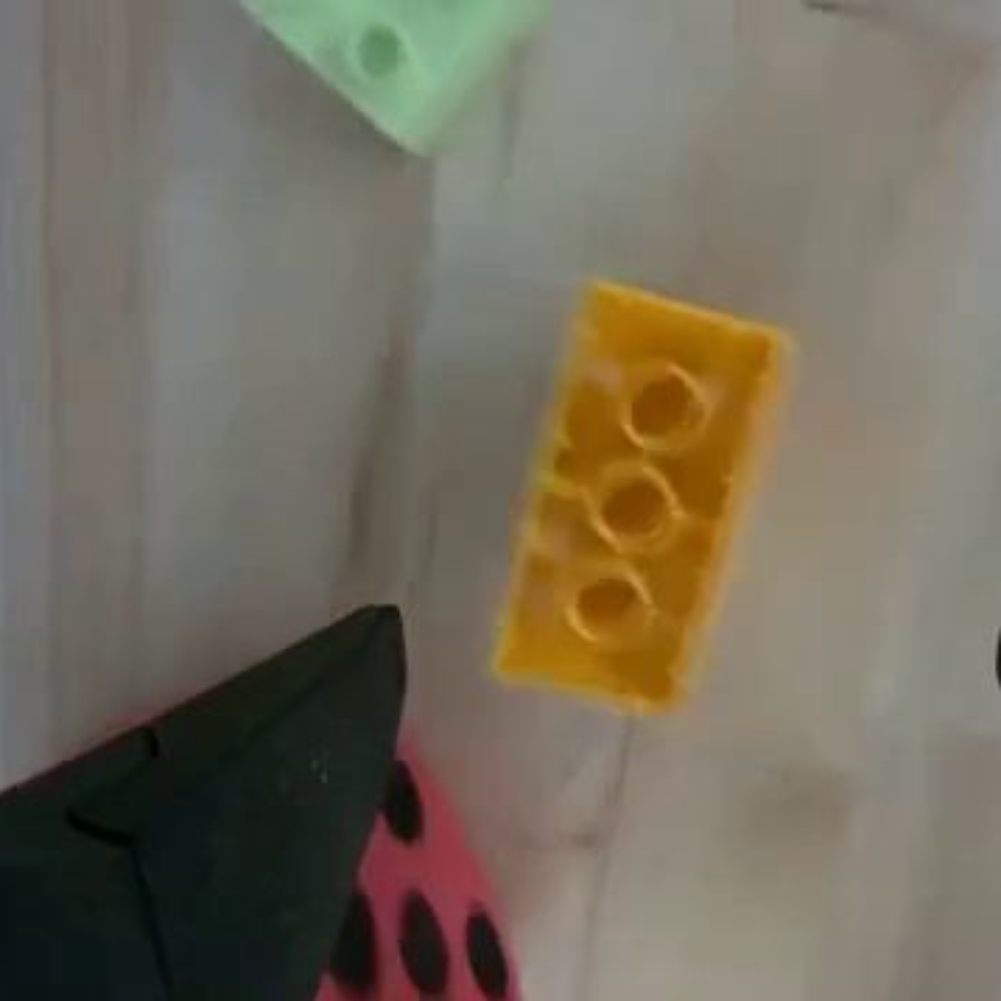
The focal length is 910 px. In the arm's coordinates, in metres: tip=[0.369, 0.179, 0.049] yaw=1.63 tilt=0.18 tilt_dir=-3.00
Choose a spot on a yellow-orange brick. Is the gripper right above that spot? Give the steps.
Yellow-orange brick: pixel (638, 499)
Where the gripper would land: (710, 578)
Error right in the image ≈ -0.011 m
Error up in the image ≈ 0.013 m
Image right, in the arm's axes = (cos(yaw), sin(yaw)) = (cos(1.63), sin(1.63)) = (-0.059, 0.998)
Image up, in the arm's axes = (-sin(yaw), cos(yaw)) = (-0.998, -0.059)
Move = error right · image right + error up · image up = -0.011 · (-0.059, 0.998) + 0.013 · (-0.998, -0.059) = (-0.012, -0.012) m
New position = tip + move = (0.369, 0.179) + (-0.012, -0.012) = (0.357, 0.167) m
Distance to move = √((-0.012)² + (-0.012)²) = 0.017 m
Lined up (within 0.02 m)? 0.017 < 0.02, so yes
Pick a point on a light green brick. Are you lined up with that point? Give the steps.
Light green brick: pixel (395, 54)
Where the gripper would land: (710, 578)
Error right in the image ≈ -0.046 m
Error up in the image ≈ 0.077 m
Image right, in the arm's axes = (cos(yaw), sin(yaw)) = (cos(1.63), sin(1.63)) = (-0.059, 0.998)
Image up, in the arm's axes = (-sin(yaw), cos(yaw)) = (-0.998, -0.059)
Move = error right · image right + error up · image up = -0.046 · (-0.059, 0.998) + 0.077 · (-0.998, -0.059) = (-0.074, -0.050) m
New position = tip + move = (0.369, 0.179) + (-0.074, -0.050) = (0.295, 0.129) m
Distance to move = √((-0.074)² + (-0.050)²) = 0.089 m
Lined up (within 0.02 m)? 0.089 ≥ 0.02, so no
